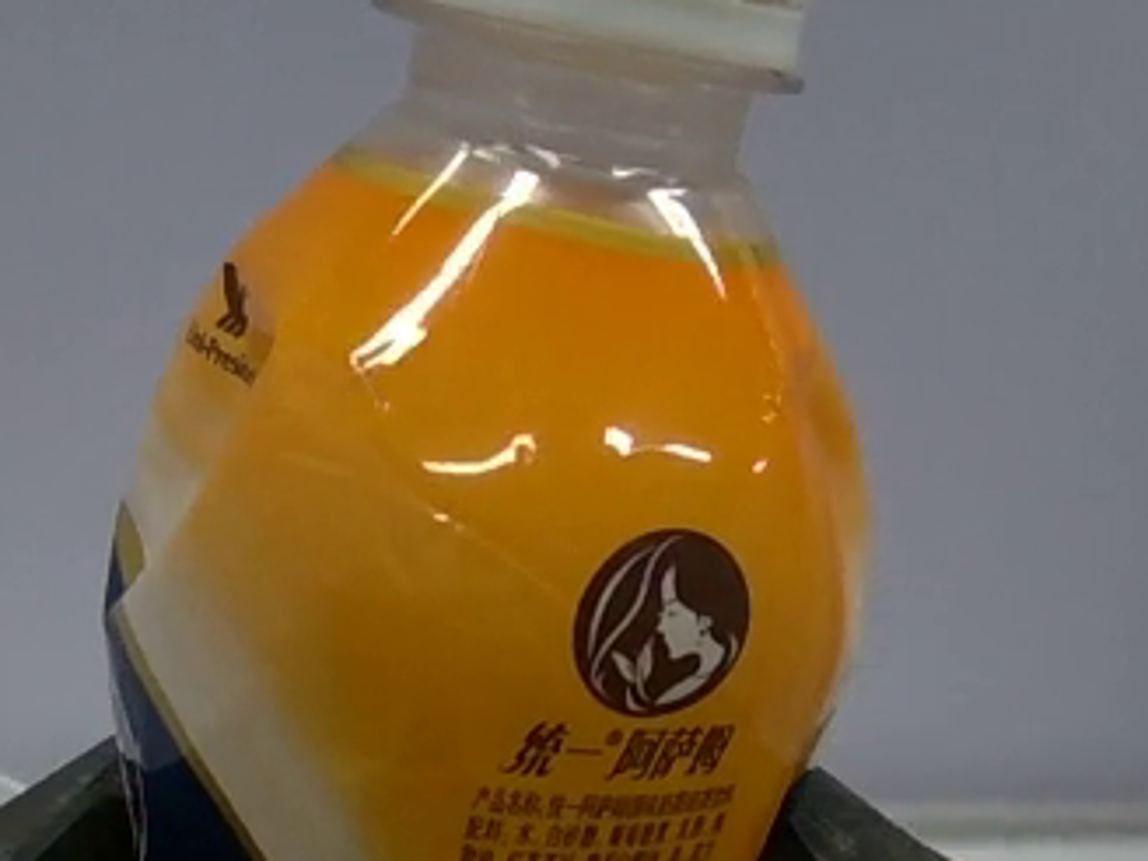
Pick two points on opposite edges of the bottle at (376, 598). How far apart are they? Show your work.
True size ≈ 6.0 cm
Edges: (106, 597), (855, 600)
Size in the image = sqrt((855 - 106)^2 + (600 - 597)^2) = 749 px
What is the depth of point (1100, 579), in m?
0.79
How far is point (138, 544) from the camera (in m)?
0.11
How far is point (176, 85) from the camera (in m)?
0.51
